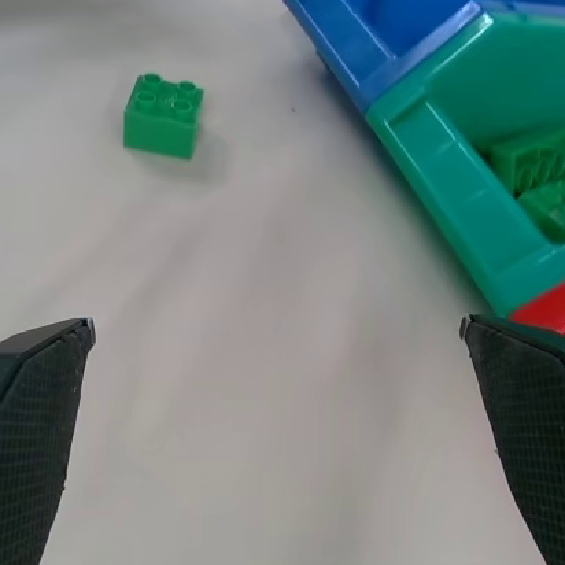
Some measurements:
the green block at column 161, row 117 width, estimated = 3.2 cm.
